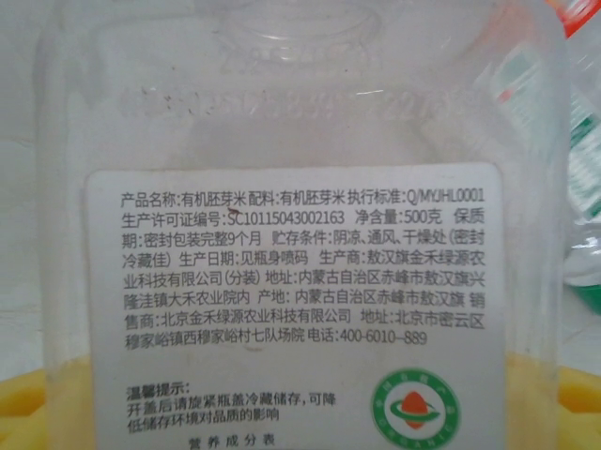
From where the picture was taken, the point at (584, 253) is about 149 mm away.
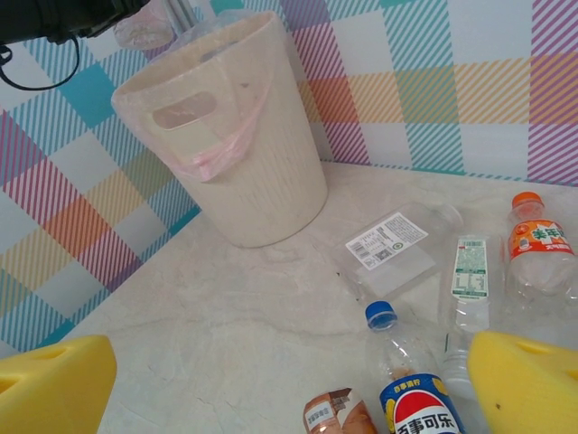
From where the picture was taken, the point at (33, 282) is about 637 mm away.
